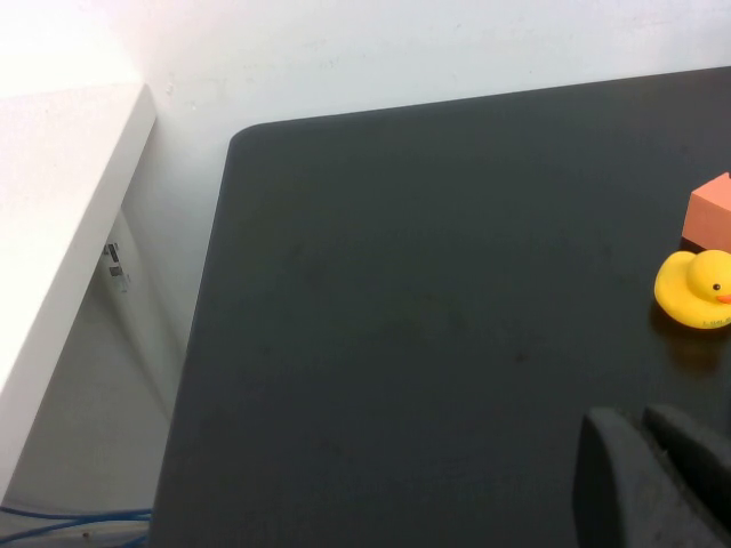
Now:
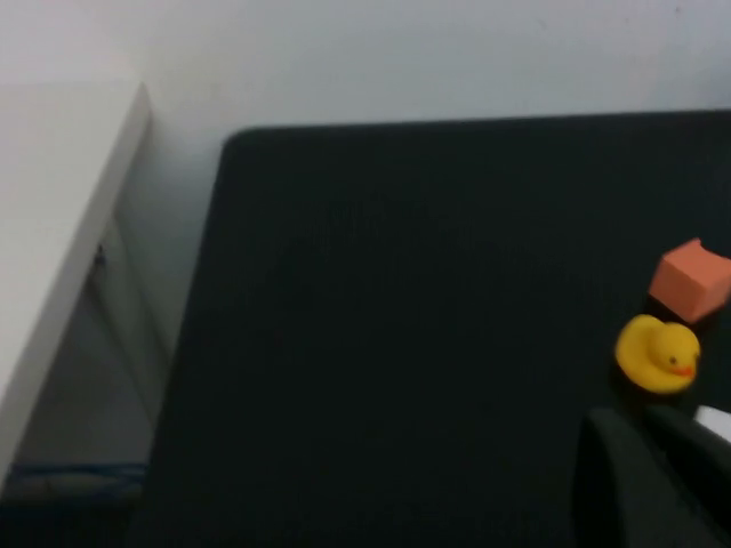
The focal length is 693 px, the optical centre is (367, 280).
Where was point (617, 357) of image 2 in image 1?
[656, 296]
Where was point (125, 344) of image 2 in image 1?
[146, 363]
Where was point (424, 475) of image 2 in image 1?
[457, 425]
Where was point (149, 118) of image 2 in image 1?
[154, 122]
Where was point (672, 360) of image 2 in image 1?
[716, 287]
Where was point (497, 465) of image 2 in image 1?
[536, 409]
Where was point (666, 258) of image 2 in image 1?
[698, 193]
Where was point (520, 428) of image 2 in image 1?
[557, 372]
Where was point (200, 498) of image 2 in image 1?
[219, 463]
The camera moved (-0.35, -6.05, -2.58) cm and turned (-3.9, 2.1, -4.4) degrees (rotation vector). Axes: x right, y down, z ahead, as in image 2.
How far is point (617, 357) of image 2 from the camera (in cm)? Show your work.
Match in image 1: (656, 296)
Lens distortion: small
Corrected for the turn = (656, 296) rotated by (3.9, -2.1, 4.4) degrees = (626, 270)
Shift in y = 270 - 357 = -87 px
Pixels from centre = 270 - 280 = -10 px
Depth = (focal length * move down - pixels from centre * move ahead) / shift = (693 * (-6.05) - (-10) * (-2.58)) / (-87) = (-4192.65 - 25.8) / (-87) = -4218.45 / (-87) = 48.5 cm
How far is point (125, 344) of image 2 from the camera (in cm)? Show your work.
Match in image 1: (146, 363)
Lens distortion: small
Corrected for the turn = (146, 363) rotated by (3.9, -2.1, 4.4) degrees = (115, 298)
Shift in y = 298 - 344 = -46 px
Pixels from centre = 298 - 280 = 18 px
Depth = (focal length * move down - pixels from centre * move ahead) / shift = (693 * (-6.05) - 18 * (-2.58)) / (-46) = (-4192.65 - (-46.44)) / (-46) = -4146.21 / (-46) = 90.1 cm
